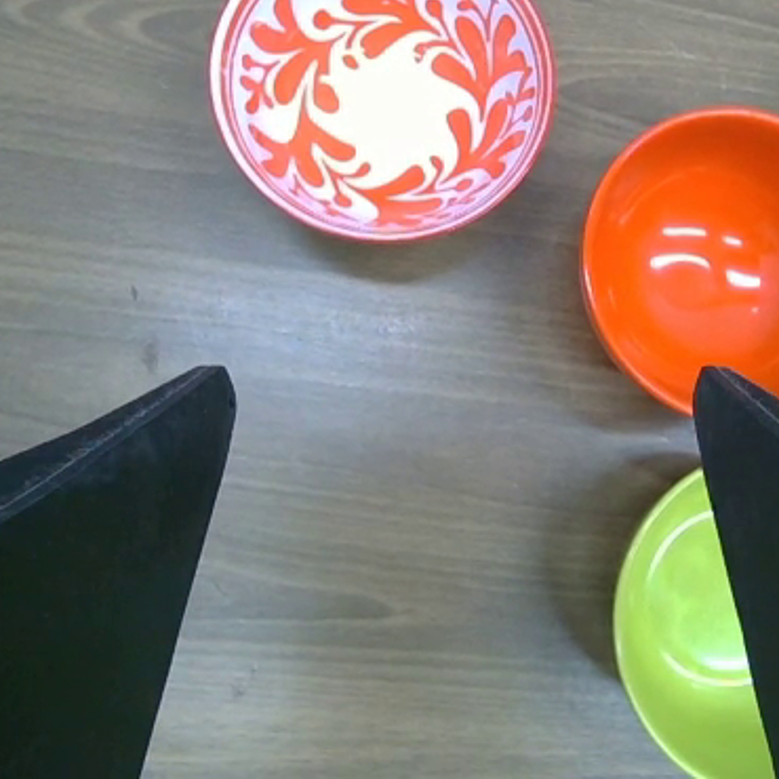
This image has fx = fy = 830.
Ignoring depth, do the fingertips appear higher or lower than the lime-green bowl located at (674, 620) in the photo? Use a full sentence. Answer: The fingertips are higher in the photo.
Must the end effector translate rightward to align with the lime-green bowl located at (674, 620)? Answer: yes
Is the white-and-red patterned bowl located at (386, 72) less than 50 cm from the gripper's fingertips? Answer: yes
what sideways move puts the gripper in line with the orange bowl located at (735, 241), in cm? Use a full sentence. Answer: The lateral shift required before the jaws line up with the orange bowl located at (735, 241) is 9.8 cm to the right.
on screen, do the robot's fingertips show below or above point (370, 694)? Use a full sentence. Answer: In the picture, the robot's fingertips are above point (370, 694).
